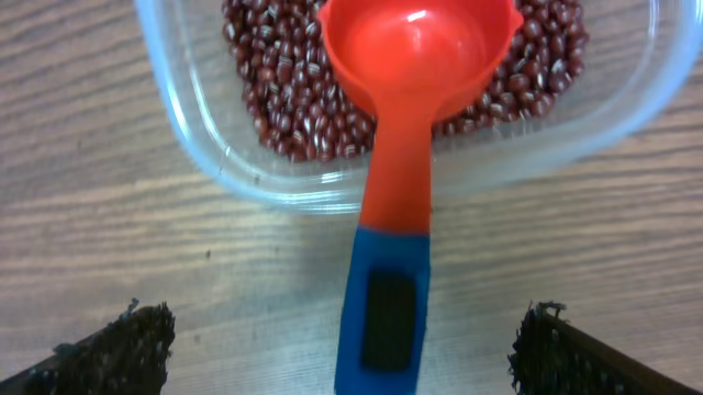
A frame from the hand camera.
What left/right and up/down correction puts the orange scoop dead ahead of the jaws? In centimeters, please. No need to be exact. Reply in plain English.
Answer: 3cm right and 7cm up to line up with the orange scoop.
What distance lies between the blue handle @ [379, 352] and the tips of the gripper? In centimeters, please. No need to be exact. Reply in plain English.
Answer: The fingertips are 1cm from the blue handle.
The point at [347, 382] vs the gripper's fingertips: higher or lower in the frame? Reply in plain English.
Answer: The point at [347, 382] is lower in the frame.
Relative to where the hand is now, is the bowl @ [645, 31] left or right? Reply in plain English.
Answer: My answer: right.
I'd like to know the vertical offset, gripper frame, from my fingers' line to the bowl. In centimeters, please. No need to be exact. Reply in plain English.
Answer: Around 7cm up, I think.
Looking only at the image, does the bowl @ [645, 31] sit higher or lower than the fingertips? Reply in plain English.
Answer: In the image, the bowl @ [645, 31] appears higher than the fingertips.
